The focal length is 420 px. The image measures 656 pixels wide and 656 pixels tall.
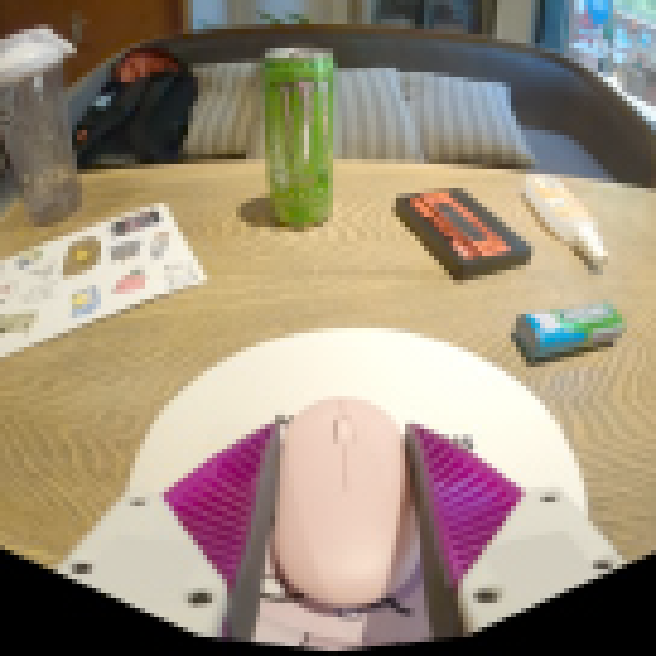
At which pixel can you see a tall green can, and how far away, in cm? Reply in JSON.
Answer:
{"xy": [296, 137], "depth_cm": 30.7}

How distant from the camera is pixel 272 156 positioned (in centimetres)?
32.9

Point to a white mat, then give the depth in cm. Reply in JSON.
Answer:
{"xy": [190, 446], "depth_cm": 20.9}

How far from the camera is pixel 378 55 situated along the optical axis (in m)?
1.157

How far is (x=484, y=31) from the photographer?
6.452ft

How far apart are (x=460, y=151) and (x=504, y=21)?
169.5 cm

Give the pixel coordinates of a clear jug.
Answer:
(36, 137)

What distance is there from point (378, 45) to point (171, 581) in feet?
4.782

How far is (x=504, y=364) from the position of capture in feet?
0.834

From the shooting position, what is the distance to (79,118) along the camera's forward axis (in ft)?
3.330

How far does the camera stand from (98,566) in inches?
2.78

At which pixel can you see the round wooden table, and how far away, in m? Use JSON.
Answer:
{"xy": [359, 277], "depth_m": 0.317}

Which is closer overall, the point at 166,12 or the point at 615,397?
the point at 615,397

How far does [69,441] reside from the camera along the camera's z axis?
8.09 inches

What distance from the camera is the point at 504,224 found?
0.351 m

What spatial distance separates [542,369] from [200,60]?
145.7cm

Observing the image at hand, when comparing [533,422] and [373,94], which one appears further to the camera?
[373,94]

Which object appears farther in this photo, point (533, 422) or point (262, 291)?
point (262, 291)

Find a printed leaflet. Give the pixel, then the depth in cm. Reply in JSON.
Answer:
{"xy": [84, 282], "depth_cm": 30.7}

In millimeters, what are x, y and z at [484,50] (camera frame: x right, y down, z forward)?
(529, -905, 1110)

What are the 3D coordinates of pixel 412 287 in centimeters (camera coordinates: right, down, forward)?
(6.3, -3.0, 31.0)

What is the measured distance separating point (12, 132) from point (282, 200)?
0.296 m

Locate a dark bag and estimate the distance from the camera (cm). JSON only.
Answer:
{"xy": [142, 103], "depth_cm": 102.5}
